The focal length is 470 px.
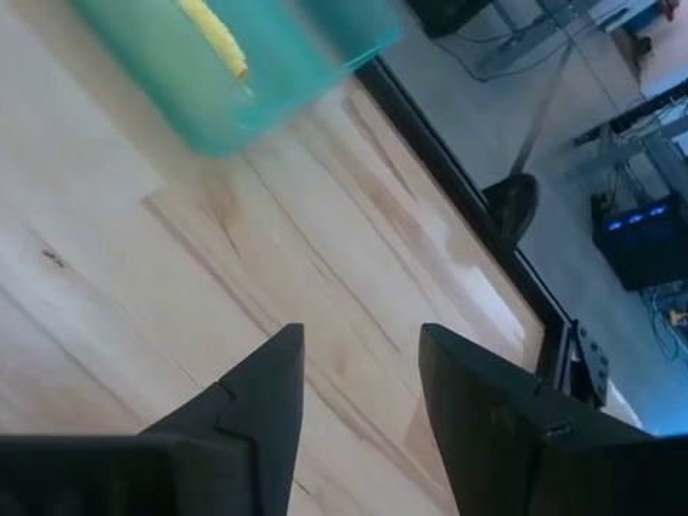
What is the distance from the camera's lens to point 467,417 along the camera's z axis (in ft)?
0.27

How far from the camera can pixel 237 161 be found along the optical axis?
0.963 feet

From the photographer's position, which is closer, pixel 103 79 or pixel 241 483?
pixel 241 483

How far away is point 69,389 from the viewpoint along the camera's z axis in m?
0.19

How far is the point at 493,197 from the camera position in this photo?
0.48 m

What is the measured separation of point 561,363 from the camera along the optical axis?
0.45 m

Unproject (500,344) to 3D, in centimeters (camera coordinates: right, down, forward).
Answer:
(13.9, 7.7, 42.1)

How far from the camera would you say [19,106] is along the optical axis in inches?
8.43

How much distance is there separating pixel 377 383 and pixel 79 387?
0.18 meters

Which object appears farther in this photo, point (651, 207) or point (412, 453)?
point (651, 207)

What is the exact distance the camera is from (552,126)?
3.25 meters

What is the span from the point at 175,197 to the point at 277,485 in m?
0.21

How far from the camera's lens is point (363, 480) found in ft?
0.90

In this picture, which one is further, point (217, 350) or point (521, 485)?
point (217, 350)

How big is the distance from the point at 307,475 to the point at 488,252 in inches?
11.50

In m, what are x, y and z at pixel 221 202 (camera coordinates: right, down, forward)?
(-0.074, -0.033, 0.274)

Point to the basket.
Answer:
[245, 86]

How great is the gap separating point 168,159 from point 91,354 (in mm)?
117
